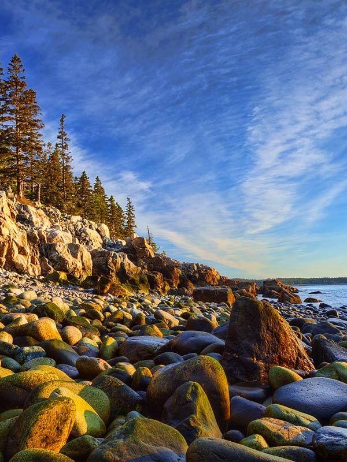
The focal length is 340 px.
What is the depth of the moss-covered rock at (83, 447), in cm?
259.6
